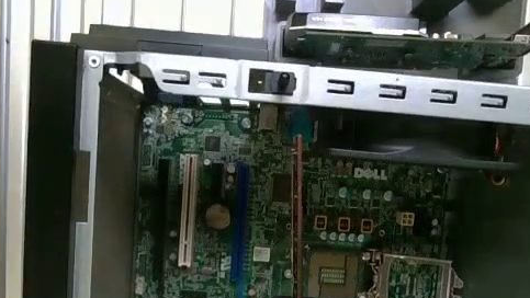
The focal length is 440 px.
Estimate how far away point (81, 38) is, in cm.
19.3
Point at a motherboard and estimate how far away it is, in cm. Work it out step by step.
Position in the image: (214, 193)
Opposite edges: (136, 230), (447, 243)
Size in the image = sqrt((447 - 136)**2 + (243 - 230)**2) = 311 px
True size ~ 24.8 cm
Distance = focal length * true size / size in the image = 440 * 24.8 / 311 = 35.1 cm
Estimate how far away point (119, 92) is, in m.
0.285
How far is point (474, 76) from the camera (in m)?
0.328
